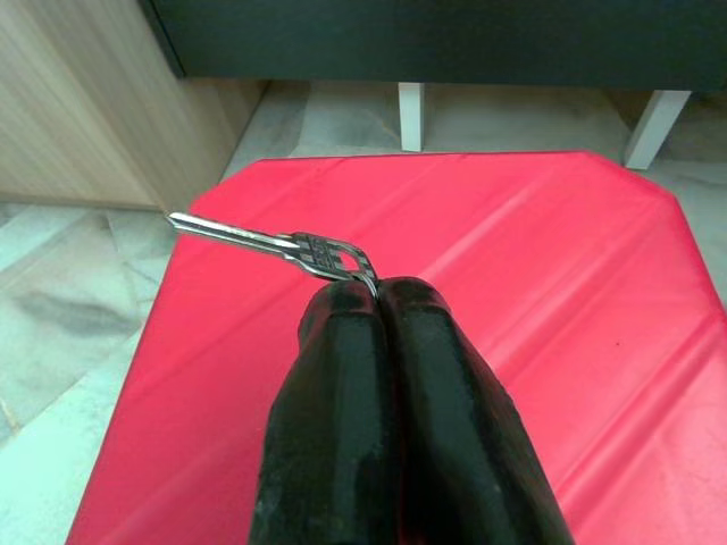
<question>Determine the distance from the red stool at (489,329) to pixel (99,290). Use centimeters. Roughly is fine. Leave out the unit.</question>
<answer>80</answer>
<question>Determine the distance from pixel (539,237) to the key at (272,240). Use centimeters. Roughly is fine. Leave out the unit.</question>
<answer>15</answer>
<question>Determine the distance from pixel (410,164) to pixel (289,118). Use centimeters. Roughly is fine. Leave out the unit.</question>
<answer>81</answer>
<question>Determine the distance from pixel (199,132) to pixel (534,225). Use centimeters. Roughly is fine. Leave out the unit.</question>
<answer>74</answer>
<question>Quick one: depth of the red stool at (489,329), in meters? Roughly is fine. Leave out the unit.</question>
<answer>0.19</answer>
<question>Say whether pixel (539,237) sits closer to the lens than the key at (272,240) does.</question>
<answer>Nope.</answer>
